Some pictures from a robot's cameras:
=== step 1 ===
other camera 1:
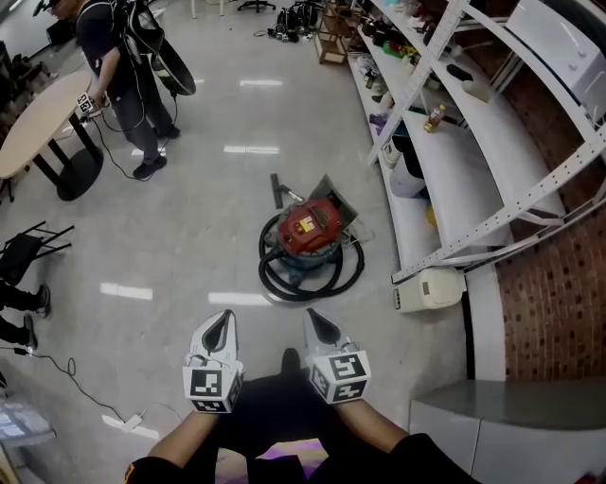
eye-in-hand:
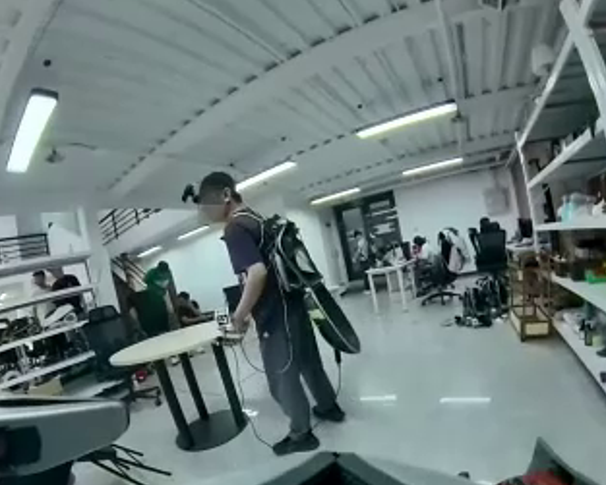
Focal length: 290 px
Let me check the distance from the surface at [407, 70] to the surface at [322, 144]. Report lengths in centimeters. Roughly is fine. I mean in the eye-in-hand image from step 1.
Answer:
184 cm
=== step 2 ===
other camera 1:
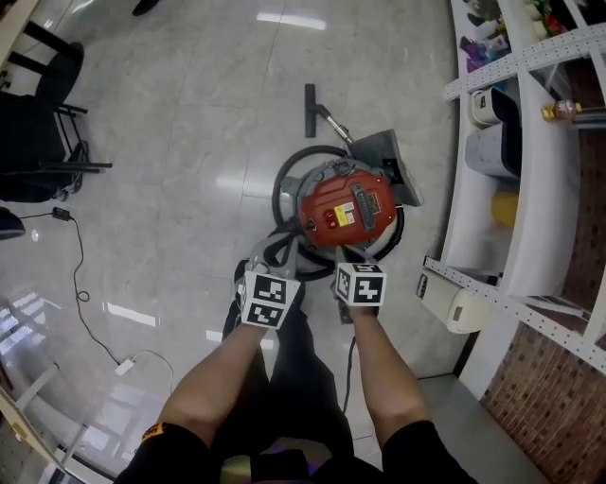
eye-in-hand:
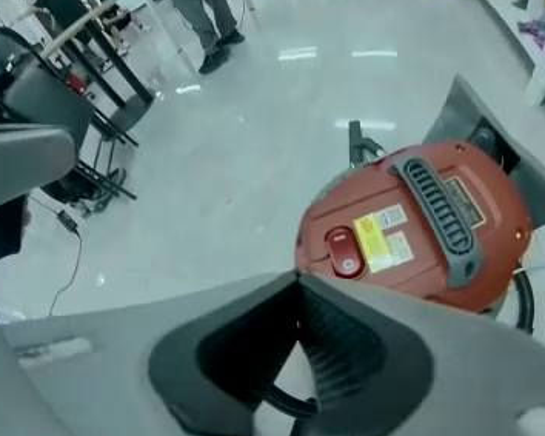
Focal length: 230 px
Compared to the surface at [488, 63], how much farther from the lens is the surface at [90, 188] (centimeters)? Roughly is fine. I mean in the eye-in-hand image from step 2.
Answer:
50 cm
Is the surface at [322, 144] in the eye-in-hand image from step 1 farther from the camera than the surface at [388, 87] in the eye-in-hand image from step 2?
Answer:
yes
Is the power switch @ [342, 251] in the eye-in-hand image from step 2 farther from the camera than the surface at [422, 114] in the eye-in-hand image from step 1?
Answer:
no
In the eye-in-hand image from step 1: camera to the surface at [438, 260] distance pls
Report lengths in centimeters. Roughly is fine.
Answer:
435 cm
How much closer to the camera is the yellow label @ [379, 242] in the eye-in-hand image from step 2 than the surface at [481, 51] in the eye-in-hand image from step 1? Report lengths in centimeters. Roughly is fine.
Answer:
239 cm
